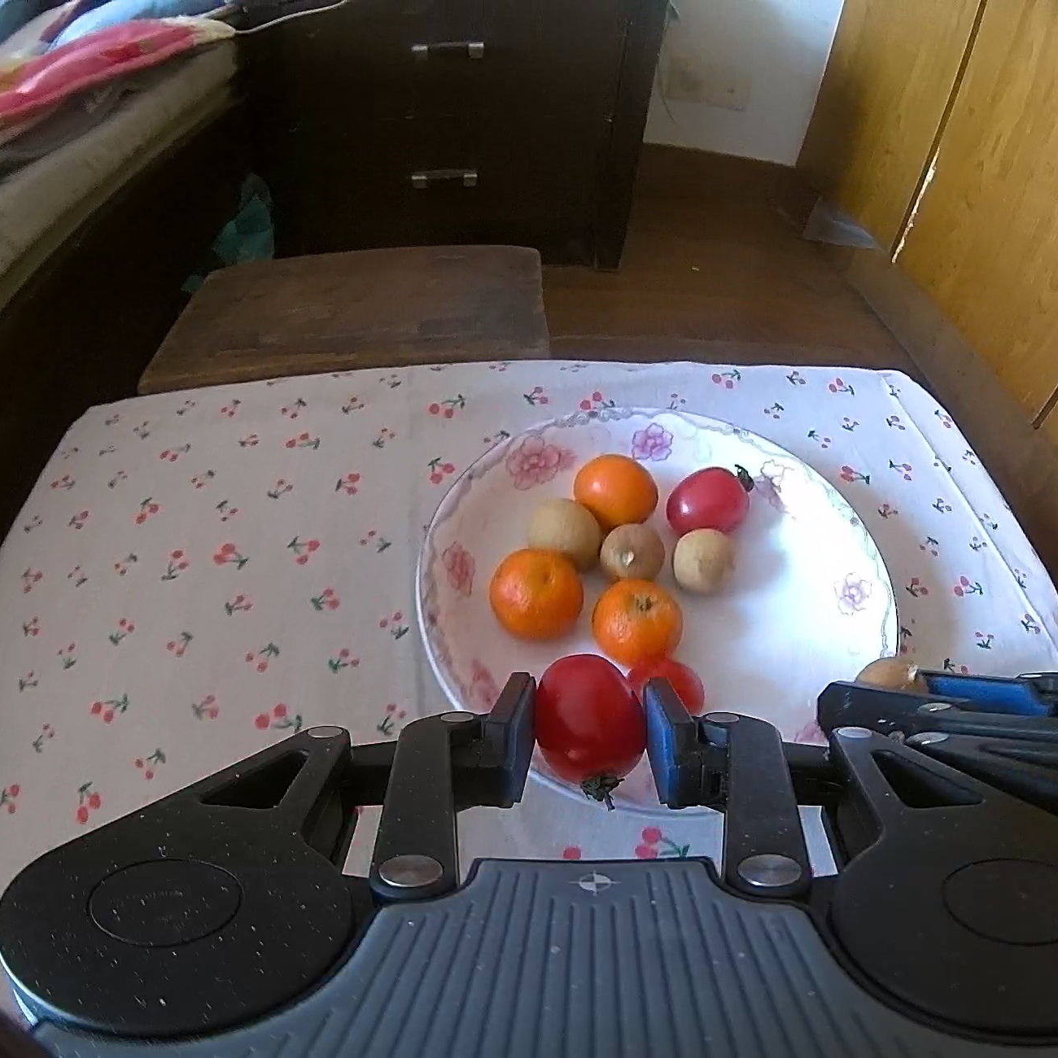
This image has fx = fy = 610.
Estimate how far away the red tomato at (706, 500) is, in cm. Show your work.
True size ≈ 3.6 cm
Edges: (667, 502), (749, 498)
Size in pixels = √((749 - 667)² + (502 - 498)²) = 82 px
Distance from the camera = focal length × true size / size in pixels = 610 × 3.6 / 82 = 26.8 cm
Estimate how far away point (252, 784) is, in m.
0.077
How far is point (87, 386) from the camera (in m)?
0.356
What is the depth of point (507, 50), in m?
0.588
